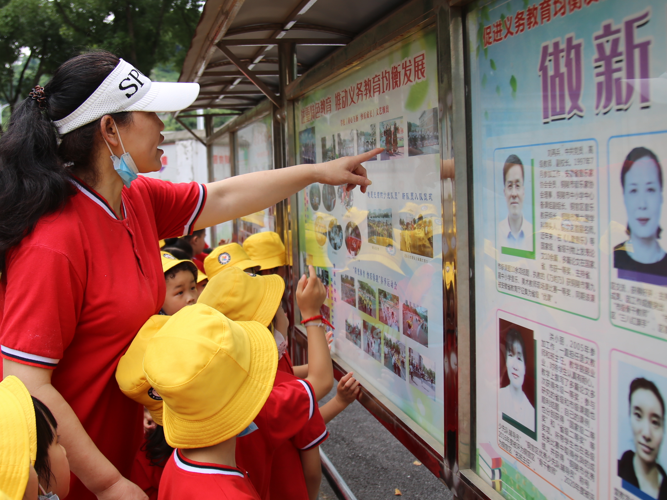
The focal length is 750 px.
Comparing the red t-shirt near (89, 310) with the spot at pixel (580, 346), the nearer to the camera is the spot at pixel (580, 346).
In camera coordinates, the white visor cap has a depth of 1.37 metres.
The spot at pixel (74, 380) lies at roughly 1.32 metres from the camera.
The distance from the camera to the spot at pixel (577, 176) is 1.11 metres.
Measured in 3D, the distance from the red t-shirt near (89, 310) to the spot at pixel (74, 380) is 0.12 metres.
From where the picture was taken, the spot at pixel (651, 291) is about 1.00 metres away.
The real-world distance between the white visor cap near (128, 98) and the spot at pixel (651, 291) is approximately 0.89 metres.
